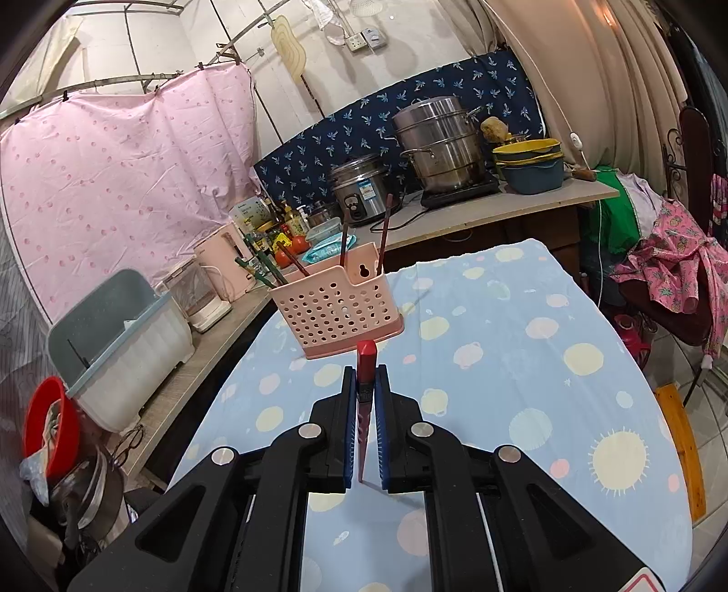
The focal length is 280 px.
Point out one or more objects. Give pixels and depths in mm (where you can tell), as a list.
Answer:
- rice cooker (359, 186): 1012 mm
- red chopstick (365, 364)
- steel steamer pot (439, 141): 769 mm

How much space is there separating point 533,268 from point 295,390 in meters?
0.470

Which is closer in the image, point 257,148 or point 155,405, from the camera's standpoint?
point 155,405

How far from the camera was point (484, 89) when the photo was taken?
2.808 feet

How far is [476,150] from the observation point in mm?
802

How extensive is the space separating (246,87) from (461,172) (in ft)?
4.189

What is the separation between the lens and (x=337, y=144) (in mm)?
1188

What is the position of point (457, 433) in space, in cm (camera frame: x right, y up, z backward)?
(9.6, -13.4, -26.7)

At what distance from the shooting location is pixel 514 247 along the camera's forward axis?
538mm

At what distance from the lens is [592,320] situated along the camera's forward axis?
29.4 cm

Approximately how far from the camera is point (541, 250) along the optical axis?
49.2cm

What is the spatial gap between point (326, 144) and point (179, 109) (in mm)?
784

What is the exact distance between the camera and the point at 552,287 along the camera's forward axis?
1.267 feet

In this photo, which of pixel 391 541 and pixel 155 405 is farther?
pixel 155 405

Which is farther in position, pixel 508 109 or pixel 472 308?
pixel 508 109

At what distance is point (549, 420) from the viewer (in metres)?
0.225

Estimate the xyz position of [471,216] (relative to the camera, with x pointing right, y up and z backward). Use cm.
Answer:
(29.3, 24.8, -72.2)

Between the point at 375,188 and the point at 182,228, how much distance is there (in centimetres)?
78.7
